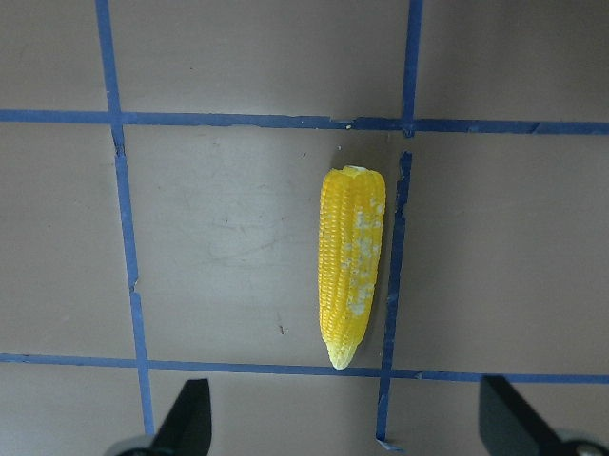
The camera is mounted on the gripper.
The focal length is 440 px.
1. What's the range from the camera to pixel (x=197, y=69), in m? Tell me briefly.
The distance between the lens and pixel (x=197, y=69) is 0.35 meters.
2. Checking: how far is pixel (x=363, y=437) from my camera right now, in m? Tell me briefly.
The distance from the camera to pixel (x=363, y=437) is 0.47 meters.
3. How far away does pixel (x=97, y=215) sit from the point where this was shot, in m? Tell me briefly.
Measured from the camera, pixel (x=97, y=215) is 0.39 meters away.
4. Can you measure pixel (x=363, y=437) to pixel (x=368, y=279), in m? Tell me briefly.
The straight-line distance between pixel (x=363, y=437) and pixel (x=368, y=279) is 0.21 meters.
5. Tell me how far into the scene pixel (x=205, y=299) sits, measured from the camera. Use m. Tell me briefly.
The estimated depth of pixel (x=205, y=299) from the camera is 0.42 meters.
